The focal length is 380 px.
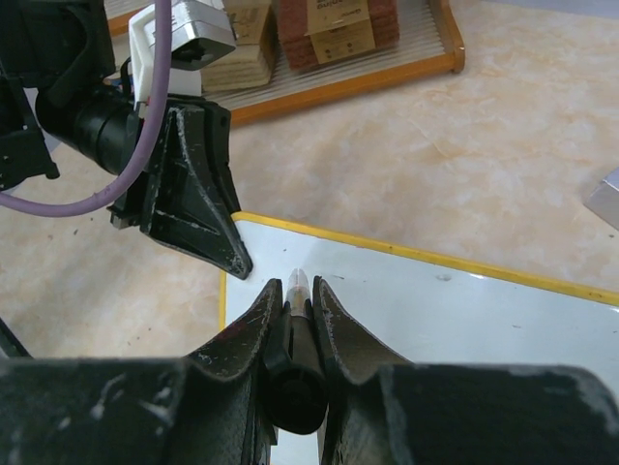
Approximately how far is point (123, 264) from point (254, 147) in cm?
22.6

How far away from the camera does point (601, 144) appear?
1.235ft

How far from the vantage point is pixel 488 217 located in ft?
1.234

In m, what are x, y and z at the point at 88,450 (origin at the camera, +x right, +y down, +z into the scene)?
(-0.020, 0.020, 0.034)

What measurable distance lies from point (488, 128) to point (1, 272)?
67.0 cm

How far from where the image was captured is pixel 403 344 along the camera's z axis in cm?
22.5

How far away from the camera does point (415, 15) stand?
51.0 cm

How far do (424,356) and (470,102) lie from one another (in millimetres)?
337

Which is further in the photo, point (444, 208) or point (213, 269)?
point (213, 269)

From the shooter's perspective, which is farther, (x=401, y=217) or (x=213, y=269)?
(x=213, y=269)

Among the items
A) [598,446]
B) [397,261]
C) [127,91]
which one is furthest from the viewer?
[127,91]

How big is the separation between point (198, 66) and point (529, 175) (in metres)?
0.330

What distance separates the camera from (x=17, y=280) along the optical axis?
0.518 meters

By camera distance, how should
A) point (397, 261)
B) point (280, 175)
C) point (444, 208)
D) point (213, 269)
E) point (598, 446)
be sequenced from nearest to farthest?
1. point (598, 446)
2. point (397, 261)
3. point (444, 208)
4. point (213, 269)
5. point (280, 175)

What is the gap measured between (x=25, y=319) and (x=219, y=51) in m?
0.453

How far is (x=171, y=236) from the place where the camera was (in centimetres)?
28.2

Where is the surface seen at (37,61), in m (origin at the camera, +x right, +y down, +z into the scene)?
(-0.170, -0.109, 0.234)

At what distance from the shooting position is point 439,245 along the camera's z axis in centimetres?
37.8

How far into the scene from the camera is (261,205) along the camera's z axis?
0.460m

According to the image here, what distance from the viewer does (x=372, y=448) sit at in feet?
0.141

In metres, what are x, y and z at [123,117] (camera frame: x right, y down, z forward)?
(-0.129, -0.082, 0.261)

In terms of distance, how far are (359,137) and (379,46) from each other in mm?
126

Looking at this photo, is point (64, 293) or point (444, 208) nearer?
point (444, 208)
